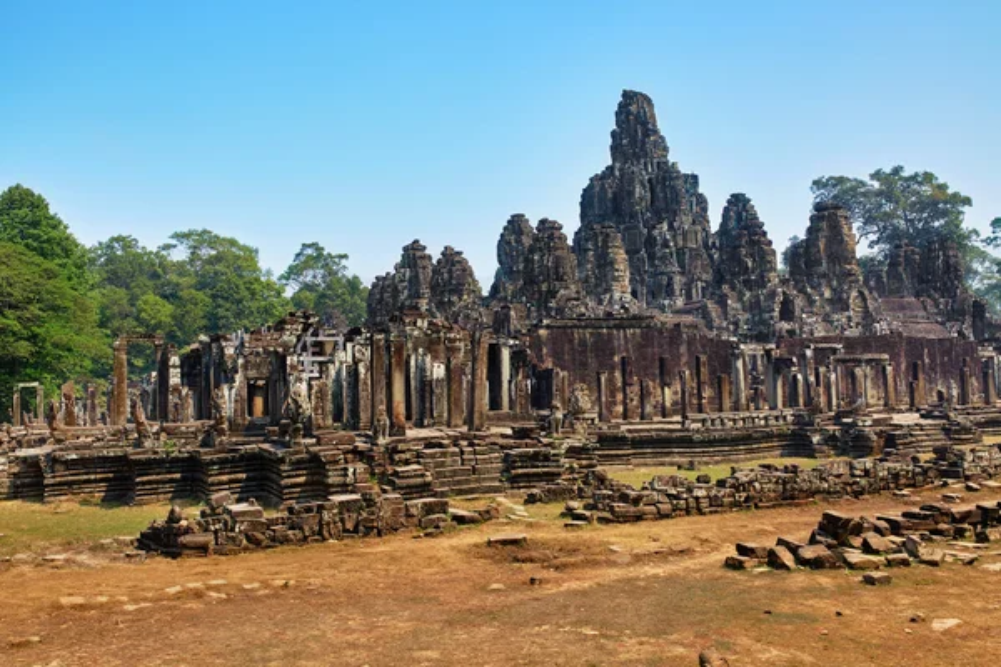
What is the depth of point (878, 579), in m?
9.320
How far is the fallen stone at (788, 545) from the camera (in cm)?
1057.0
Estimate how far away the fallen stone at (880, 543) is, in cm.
1050.8
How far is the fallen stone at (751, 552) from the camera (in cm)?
1058.6
